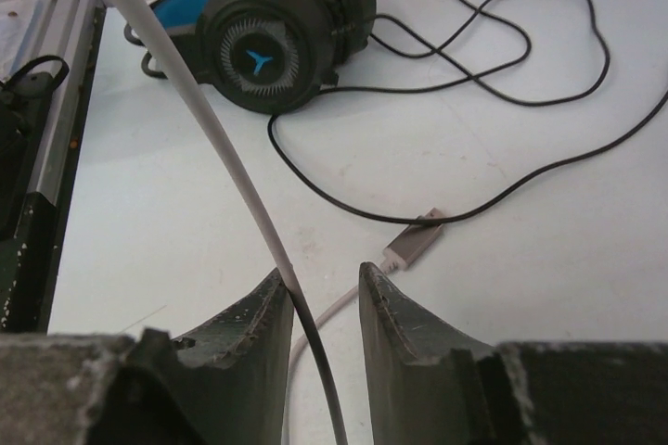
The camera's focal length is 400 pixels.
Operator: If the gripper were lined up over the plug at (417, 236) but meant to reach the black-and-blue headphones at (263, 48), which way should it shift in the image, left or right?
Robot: Left
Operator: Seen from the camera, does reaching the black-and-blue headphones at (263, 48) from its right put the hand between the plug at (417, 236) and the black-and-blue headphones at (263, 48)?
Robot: Yes
